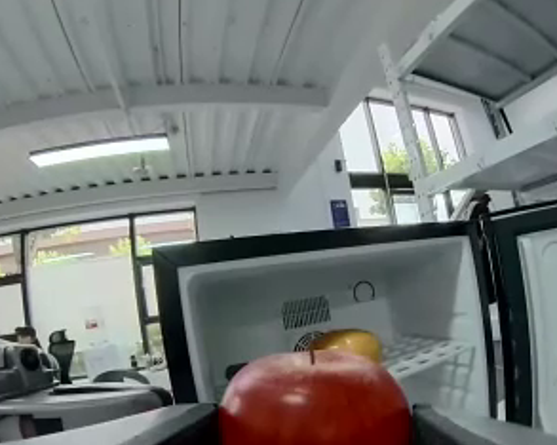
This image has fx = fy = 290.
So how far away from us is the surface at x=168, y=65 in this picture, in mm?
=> Maybe 1994mm.
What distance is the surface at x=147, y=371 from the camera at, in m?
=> About 3.105m.
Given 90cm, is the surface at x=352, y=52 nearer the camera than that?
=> no
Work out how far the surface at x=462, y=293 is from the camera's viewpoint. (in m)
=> Somewhere near 0.350m.
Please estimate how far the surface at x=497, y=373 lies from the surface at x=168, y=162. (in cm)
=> Best guess: 368.0cm.
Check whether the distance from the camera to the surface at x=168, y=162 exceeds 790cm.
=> no
